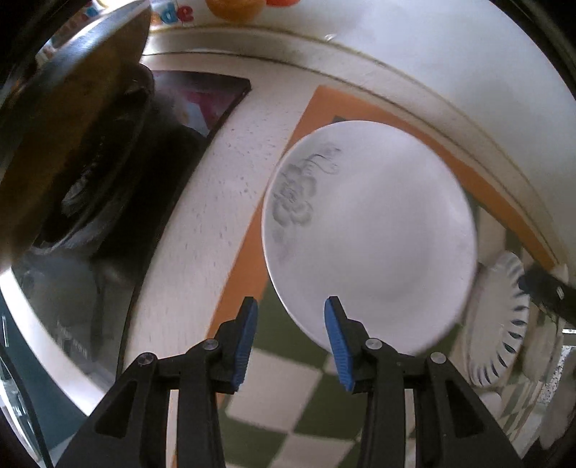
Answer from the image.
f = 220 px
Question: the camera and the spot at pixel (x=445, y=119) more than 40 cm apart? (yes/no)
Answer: no

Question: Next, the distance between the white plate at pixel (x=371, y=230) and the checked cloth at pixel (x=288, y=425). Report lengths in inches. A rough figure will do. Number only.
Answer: 9

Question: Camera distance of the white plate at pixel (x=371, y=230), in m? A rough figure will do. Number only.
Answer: 0.22

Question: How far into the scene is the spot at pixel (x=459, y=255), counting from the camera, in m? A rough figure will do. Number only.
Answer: 0.18

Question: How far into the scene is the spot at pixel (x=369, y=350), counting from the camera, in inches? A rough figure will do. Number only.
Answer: 3

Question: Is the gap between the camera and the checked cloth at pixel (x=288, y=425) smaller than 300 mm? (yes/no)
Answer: yes

